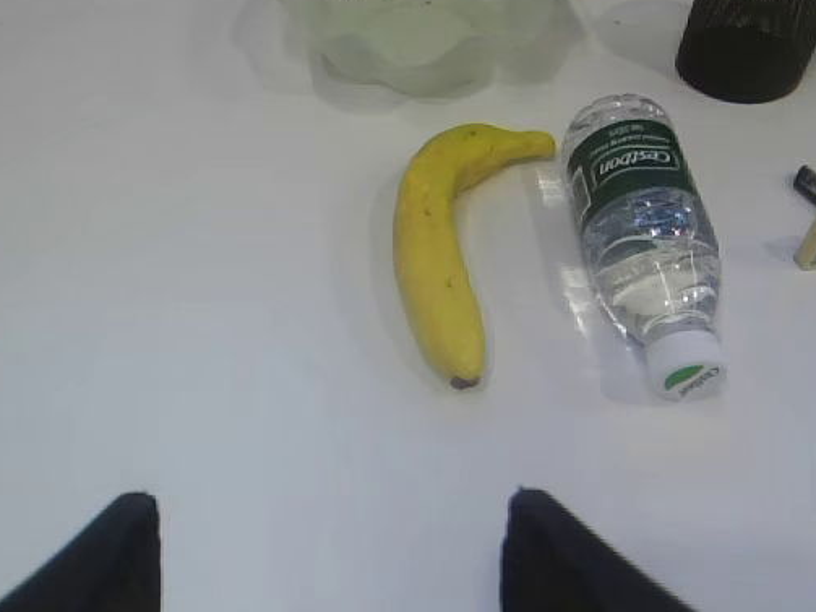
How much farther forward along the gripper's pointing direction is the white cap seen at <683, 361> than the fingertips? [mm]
233 mm
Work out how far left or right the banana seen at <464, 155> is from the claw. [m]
0.084 m right
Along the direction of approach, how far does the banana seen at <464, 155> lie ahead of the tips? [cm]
37.9 cm
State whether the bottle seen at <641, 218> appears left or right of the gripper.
Right
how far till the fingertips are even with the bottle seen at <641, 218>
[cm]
29.3 cm
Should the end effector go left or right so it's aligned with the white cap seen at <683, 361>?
Right
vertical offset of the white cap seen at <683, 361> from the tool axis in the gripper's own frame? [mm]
66 mm down
